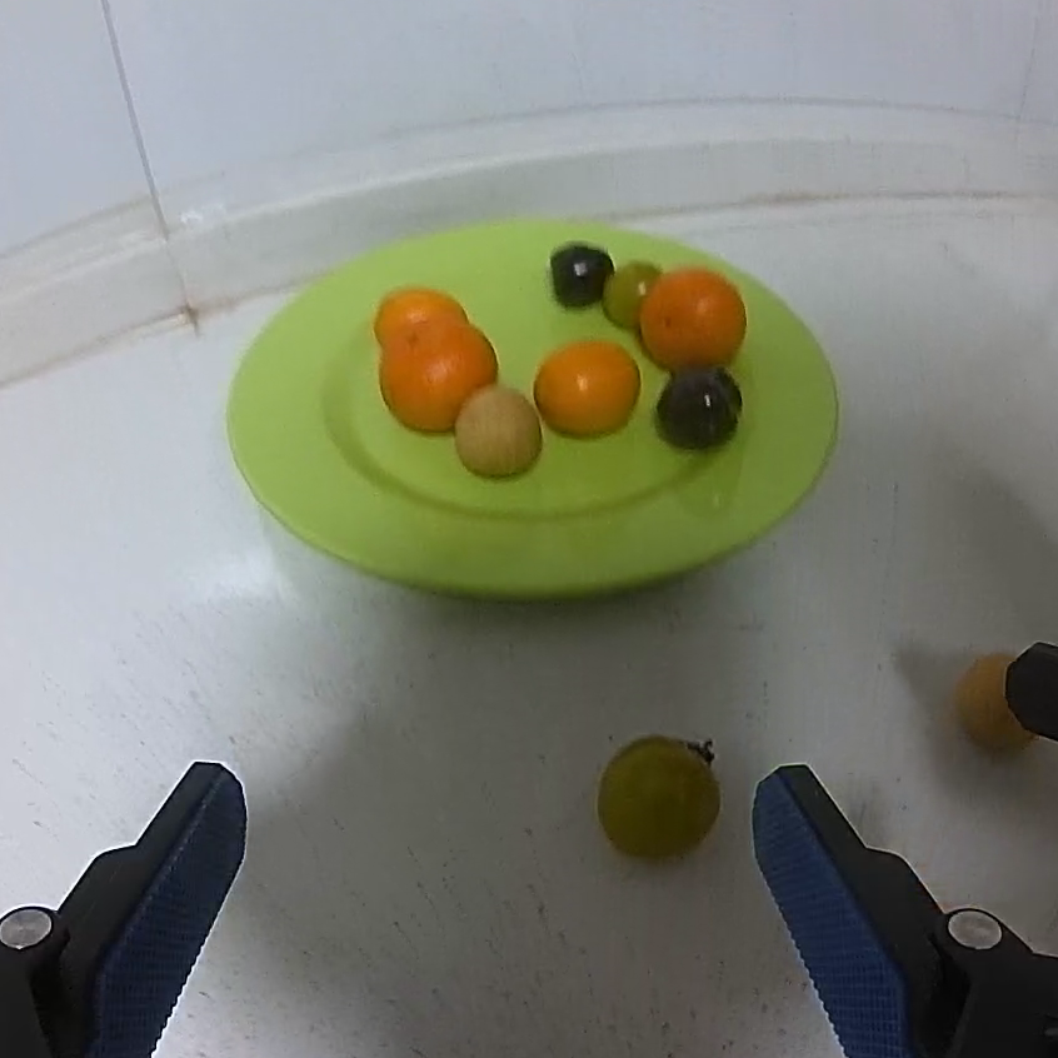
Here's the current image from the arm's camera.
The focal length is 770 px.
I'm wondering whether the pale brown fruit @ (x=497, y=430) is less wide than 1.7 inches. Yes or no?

Yes.

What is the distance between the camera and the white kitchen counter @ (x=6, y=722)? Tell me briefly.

It's roughly 8.0 inches from the lens.

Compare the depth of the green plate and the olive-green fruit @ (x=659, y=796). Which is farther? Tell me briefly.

The green plate is more distant.

